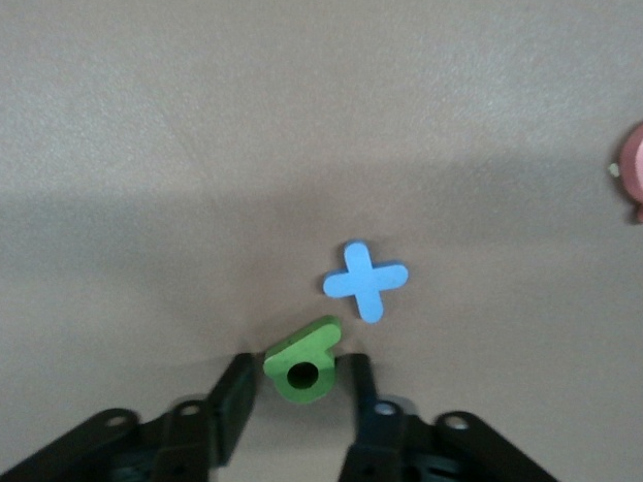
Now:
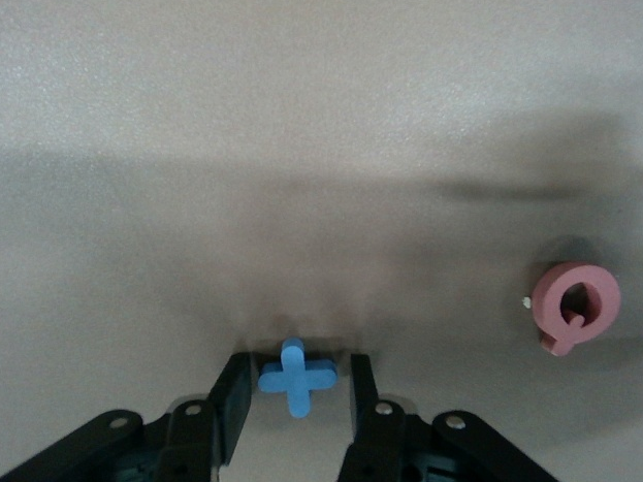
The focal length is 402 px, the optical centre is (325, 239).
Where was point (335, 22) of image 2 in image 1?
out of view
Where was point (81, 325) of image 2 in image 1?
[140, 249]
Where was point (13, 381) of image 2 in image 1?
[86, 313]
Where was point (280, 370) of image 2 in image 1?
[345, 271]
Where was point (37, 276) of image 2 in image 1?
[94, 202]
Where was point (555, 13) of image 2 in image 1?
out of view
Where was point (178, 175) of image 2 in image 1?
[216, 78]
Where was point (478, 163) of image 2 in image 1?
[536, 15]
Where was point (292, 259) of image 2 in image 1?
[343, 153]
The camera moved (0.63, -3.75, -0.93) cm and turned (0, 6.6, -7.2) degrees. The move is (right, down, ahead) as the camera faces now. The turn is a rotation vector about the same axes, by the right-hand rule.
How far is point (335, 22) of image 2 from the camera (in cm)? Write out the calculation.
Same point in image 1: out of view, so can't triangulate
Depth ≈ 13.5 cm
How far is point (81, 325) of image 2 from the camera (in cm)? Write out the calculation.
Same point in image 1: (140, 249)
Lens distortion: small
Corrected for the turn = (140, 249) rotated by (0, -6.6, 7.2) degrees = (81, 222)
Shift in y = 222 - 325 = -103 px
Pixels from centre = 222 - 239 = -17 px
Depth = (focal length · move down - pixels from centre · move ahead) / shift = (402 · (-3.75) - (-17) · (-0.93)) / (-103) = (-1507.5 - 15.81) / (-103) = -1523.31 / (-103) = 14.8 cm
